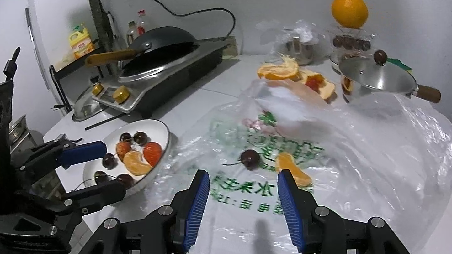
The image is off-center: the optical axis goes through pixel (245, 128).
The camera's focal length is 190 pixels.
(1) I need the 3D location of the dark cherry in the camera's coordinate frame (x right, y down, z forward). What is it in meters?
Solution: [0.009, 0.048, 0.253]
